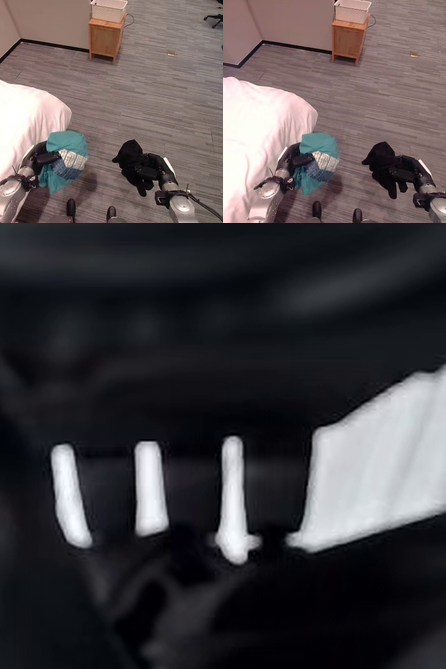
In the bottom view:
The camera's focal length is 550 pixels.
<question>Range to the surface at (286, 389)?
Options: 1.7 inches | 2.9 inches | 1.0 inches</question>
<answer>2.9 inches</answer>
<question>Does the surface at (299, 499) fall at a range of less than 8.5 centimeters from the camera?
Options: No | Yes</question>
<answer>No</answer>
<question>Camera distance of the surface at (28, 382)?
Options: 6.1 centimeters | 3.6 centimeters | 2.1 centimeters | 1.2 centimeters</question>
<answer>6.1 centimeters</answer>
